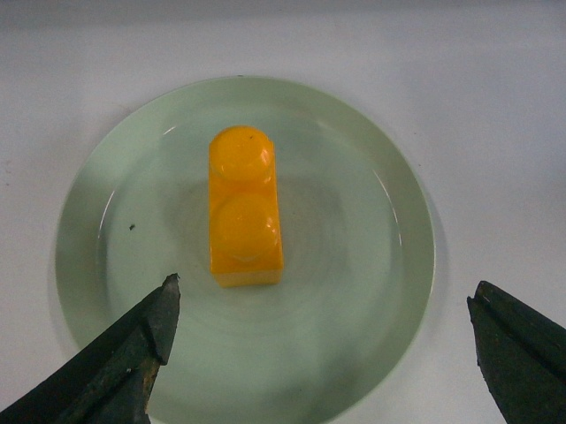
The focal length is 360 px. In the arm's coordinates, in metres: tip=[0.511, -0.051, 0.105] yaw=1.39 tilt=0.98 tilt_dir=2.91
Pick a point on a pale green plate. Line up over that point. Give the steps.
Pale green plate: pixel (294, 351)
Where the gripper would land: (300, 340)
Error right in the picture ≈ -0.003 m
Error up in the picture ≈ -0.006 m
Picture right, in the arm's axes = (cos(yaw), sin(yaw)) = (cos(1.39), sin(1.39)) = (0.180, 0.984)
Picture up, in the arm's axes = (-sin(yaw), cos(yaw)) = (-0.984, 0.180)
Move = error right · picture right + error up · picture up = -0.003 · (0.180, 0.984) + (-0.006) · (-0.984, 0.180) = (0.005, -0.004) m
Goal = tip + move = (0.511, -0.051) + (0.005, -0.004) = (0.516, -0.055) m
Distance to move = √(0.005² + (-0.004)²) = 0.006 m
Lined up before moving (within 0.02 m)? 0.006 < 0.02, so yes
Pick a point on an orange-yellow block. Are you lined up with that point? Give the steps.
Orange-yellow block: pixel (244, 227)
Where the gripper would land: (300, 340)
Error right in the picture ≈ -0.025 m
Error up in the picture ≈ 0.035 m
Picture right, in the arm's axes = (cos(yaw), sin(yaw)) = (cos(1.39), sin(1.39)) = (0.180, 0.984)
Picture up, in the arm's axes = (-sin(yaw), cos(yaw)) = (-0.984, 0.180)
Move = error right · picture right + error up · picture up = -0.025 · (0.180, 0.984) + 0.035 · (-0.984, 0.180) = (-0.039, -0.018) m
Goal = tip + move = (0.511, -0.051) + (-0.039, -0.018) = (0.472, -0.069) m
Distance to move = √((-0.039)² + (-0.018)²) = 0.043 m
Lined up (within 0.02 m)? 0.043 ≥ 0.02, so no
